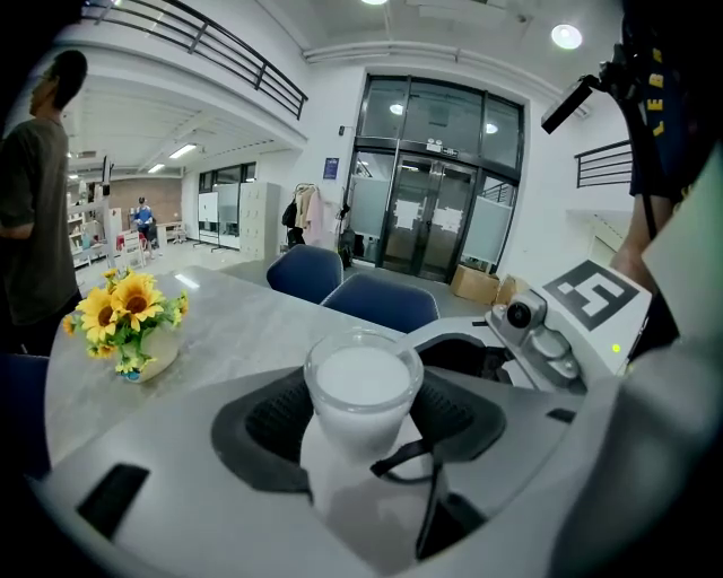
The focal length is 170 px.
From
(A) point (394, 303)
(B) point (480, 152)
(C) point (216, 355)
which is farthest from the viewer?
(B) point (480, 152)

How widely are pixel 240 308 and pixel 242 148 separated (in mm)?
5277

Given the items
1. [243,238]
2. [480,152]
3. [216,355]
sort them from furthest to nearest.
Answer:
[243,238] > [480,152] > [216,355]

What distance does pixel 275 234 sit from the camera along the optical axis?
374.0 cm

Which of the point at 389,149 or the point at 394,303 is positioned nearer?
the point at 394,303

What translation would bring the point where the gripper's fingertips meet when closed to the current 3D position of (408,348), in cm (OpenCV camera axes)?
(1.4, -2.4, -3.5)

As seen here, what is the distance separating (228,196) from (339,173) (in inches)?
145.97

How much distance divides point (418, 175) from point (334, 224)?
1972 mm

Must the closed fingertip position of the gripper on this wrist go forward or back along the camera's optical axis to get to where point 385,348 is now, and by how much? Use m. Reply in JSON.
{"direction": "back", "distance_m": 0.034}

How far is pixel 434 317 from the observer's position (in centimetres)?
49.8

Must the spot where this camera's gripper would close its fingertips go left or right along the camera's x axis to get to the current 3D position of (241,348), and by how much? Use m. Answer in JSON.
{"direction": "left", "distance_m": 0.251}

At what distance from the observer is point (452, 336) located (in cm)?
12.5

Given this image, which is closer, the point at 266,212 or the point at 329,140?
the point at 329,140

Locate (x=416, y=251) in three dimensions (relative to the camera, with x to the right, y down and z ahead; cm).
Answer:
(118.2, -73.3, 353.1)

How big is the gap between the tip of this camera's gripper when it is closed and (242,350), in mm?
315

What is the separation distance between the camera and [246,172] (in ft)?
12.557

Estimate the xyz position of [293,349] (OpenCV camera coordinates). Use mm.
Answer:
(-140, 133, 325)

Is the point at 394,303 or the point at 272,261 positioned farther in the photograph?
the point at 272,261

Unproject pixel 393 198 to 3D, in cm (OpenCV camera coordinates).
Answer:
(67.2, -181.2, 328.3)

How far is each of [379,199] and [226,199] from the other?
15.141 ft

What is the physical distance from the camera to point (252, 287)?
529mm

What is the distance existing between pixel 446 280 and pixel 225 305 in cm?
388.3

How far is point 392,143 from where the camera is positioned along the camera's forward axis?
112.19 inches

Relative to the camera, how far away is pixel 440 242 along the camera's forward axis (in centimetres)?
334.3

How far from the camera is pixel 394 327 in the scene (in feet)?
1.683

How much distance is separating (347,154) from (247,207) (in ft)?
8.226

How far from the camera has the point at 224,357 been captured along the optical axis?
0.262m
